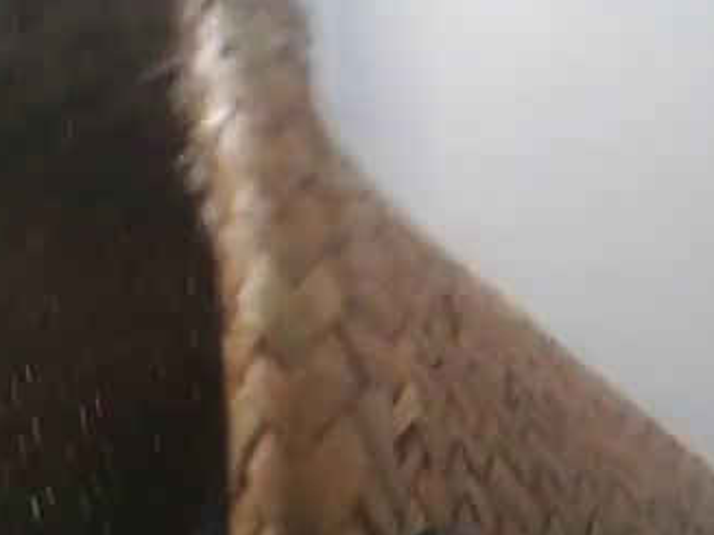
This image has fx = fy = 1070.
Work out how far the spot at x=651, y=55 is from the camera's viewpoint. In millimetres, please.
1121 millimetres.
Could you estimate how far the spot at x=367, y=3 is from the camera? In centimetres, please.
Close to 130.2 centimetres.
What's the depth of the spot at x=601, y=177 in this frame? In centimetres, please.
Roughly 121.8 centimetres from the viewpoint.
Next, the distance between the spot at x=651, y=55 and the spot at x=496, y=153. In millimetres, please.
I get 232 millimetres.
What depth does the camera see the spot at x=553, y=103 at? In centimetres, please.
Estimated at 121.7 centimetres.
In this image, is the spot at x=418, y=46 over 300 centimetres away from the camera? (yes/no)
no
